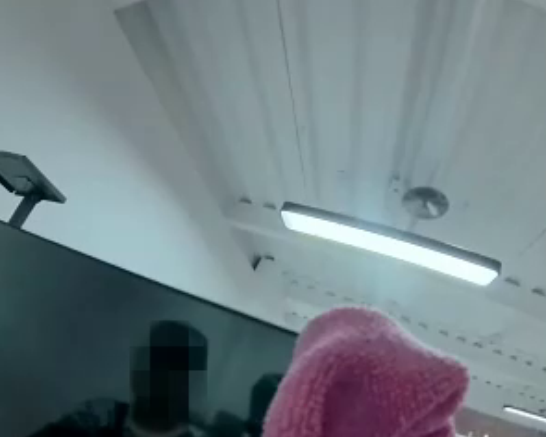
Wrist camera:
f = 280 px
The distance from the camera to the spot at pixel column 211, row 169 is 86.4 inches.
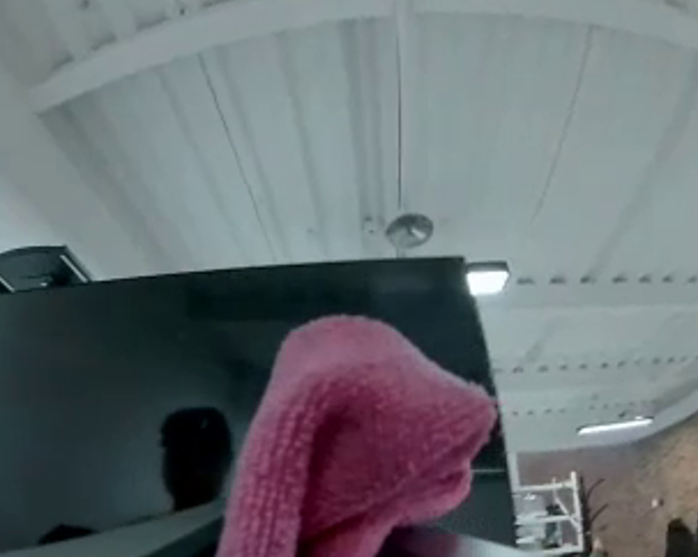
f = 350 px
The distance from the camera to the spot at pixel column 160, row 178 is 62.5 inches.
